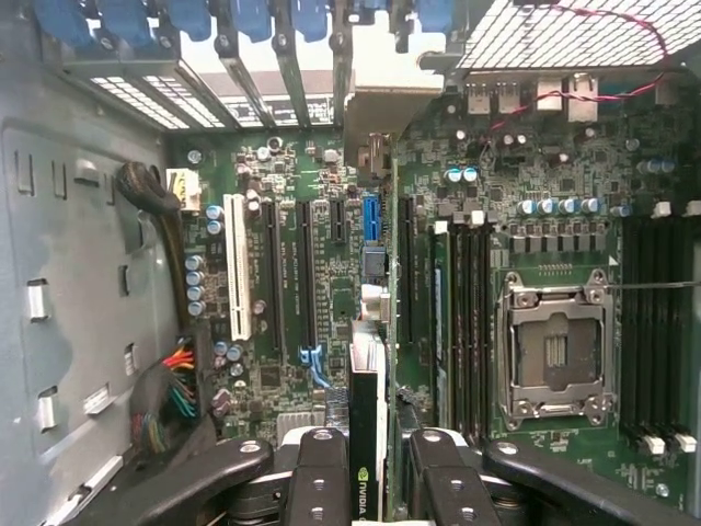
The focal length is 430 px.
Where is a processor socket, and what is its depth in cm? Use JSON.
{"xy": [553, 329], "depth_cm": 27.2}
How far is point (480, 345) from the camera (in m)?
0.270
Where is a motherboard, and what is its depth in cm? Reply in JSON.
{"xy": [531, 232], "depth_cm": 26.9}
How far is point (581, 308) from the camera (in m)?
0.270
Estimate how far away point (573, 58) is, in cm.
21.5
